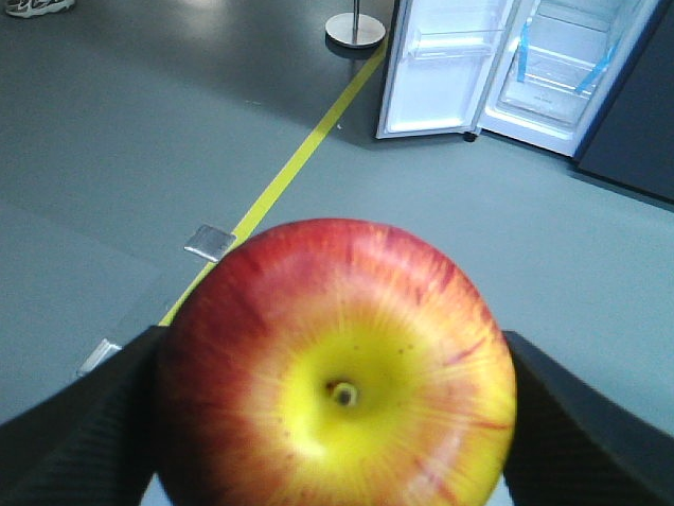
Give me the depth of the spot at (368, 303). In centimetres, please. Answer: The spot at (368, 303) sits 10 cm from the camera.
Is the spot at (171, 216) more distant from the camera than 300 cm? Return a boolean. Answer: False
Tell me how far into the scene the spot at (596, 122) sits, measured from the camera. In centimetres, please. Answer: The depth of the spot at (596, 122) is 178 cm.
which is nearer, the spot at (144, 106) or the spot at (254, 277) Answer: The nearer to the camera, of the spot at (144, 106) and the spot at (254, 277), is the spot at (254, 277).
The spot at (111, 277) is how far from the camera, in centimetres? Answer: The distance from the camera to the spot at (111, 277) is 152 cm.
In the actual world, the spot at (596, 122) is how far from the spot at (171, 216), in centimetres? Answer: The vector from the spot at (596, 122) to the spot at (171, 216) has a length of 145 cm.
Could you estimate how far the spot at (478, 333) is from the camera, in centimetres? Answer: From the lens, the spot at (478, 333) is about 10 cm away.
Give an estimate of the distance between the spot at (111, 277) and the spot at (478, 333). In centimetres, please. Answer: Taking depth into account, the spot at (111, 277) and the spot at (478, 333) are 157 cm apart.
